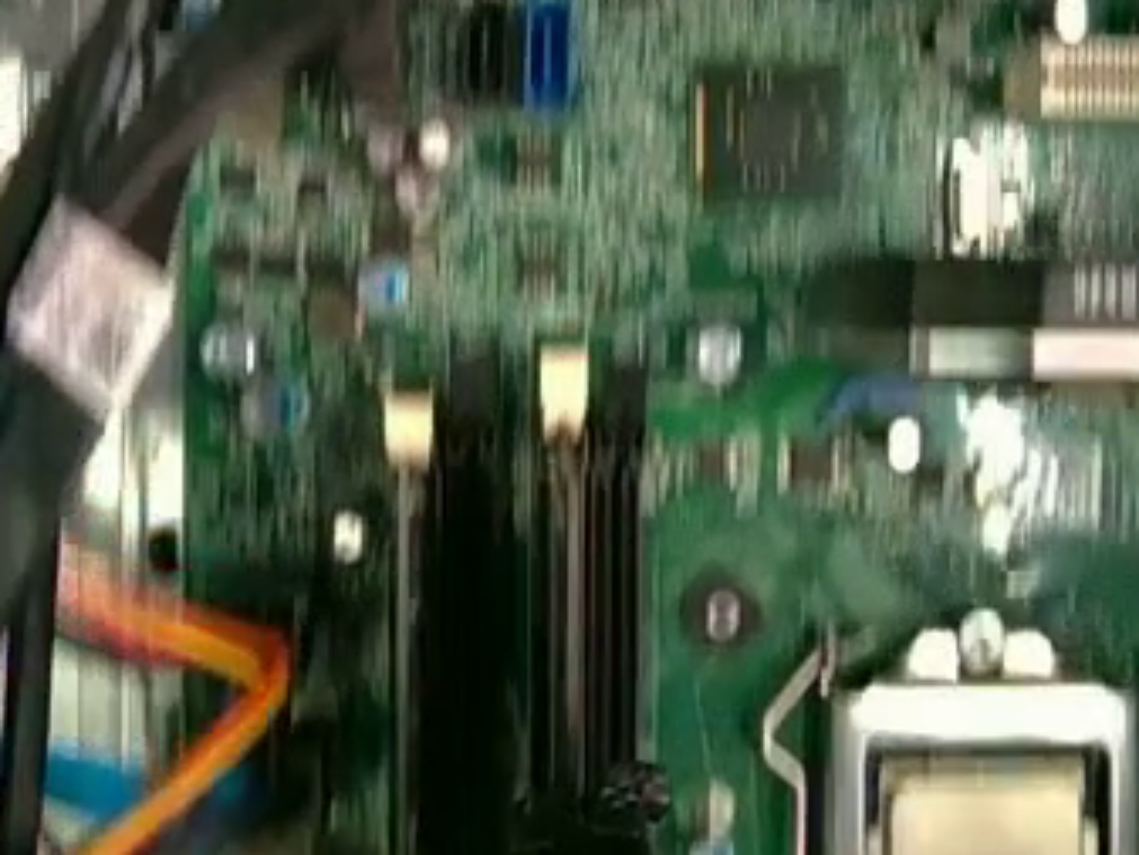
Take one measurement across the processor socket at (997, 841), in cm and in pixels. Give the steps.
Physical size: about 4.6 cm
Edges: (827, 833), (1137, 849)
Apparent size = sqrt((1137 - 827)^2 + (849 - 833)^2) = 310 px
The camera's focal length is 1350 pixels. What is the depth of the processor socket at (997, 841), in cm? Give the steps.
Depth = focal length * physical size / apparent size = 1350 * 4.6 / 310 = 20.0 cm
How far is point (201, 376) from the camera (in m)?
0.20
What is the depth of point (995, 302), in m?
0.13
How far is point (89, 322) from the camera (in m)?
0.13
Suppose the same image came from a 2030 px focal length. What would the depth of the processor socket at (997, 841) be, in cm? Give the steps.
Depth = focal length * physical size / apparent size = 2030 * 4.6 / 310 = 30.1 cm
